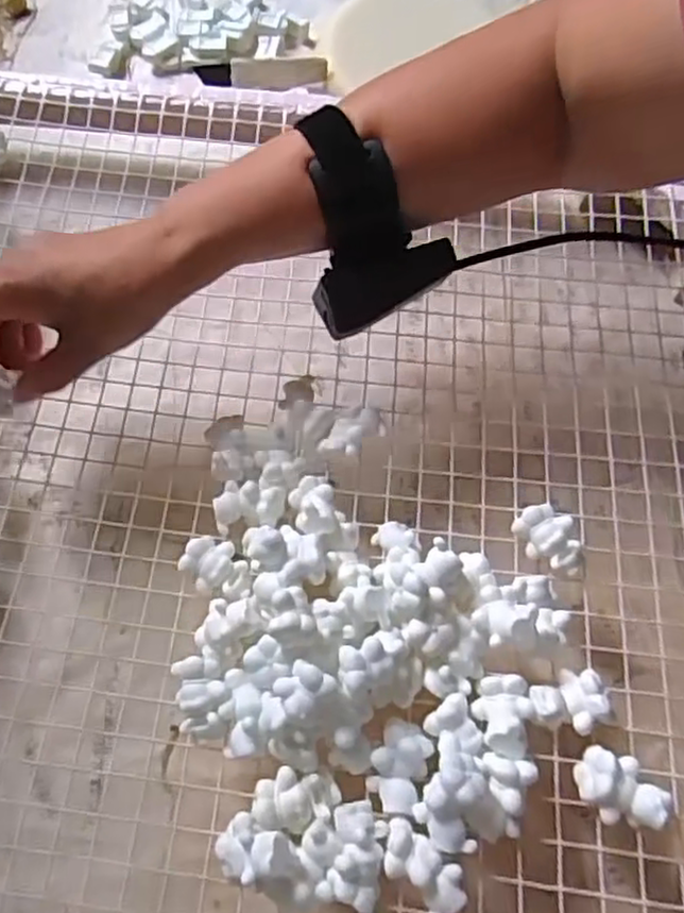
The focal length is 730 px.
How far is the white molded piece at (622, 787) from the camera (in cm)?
30.5
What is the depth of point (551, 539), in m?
0.343
